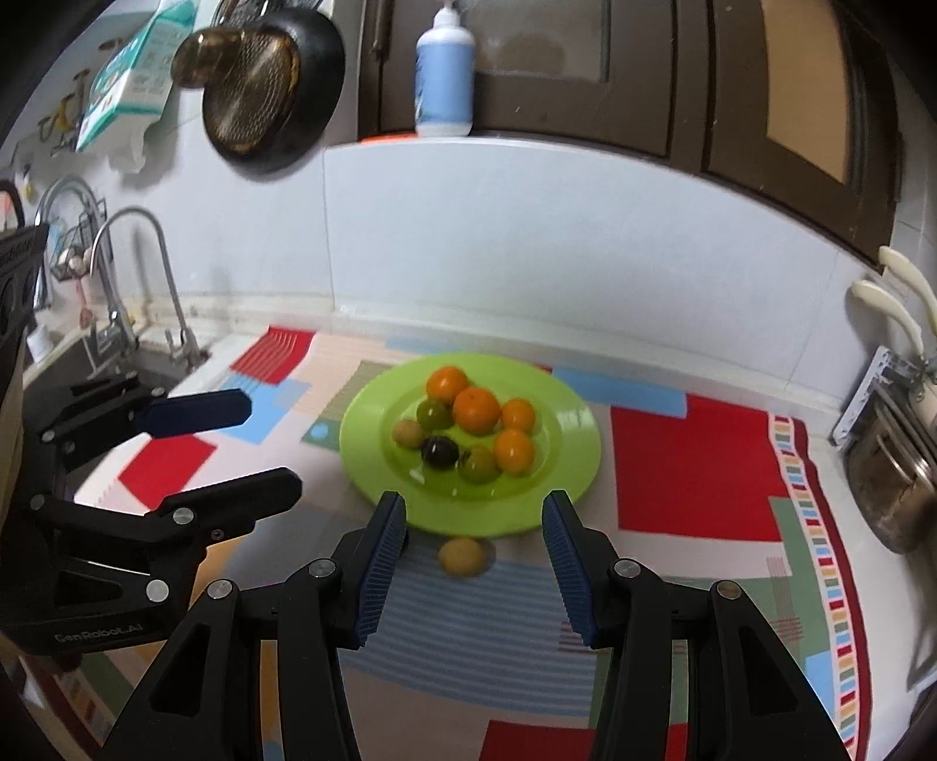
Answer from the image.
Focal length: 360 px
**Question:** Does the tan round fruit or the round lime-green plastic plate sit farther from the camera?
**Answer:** The round lime-green plastic plate, I'd say.

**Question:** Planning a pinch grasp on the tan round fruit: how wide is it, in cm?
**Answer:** Best guess: 3.1 cm.

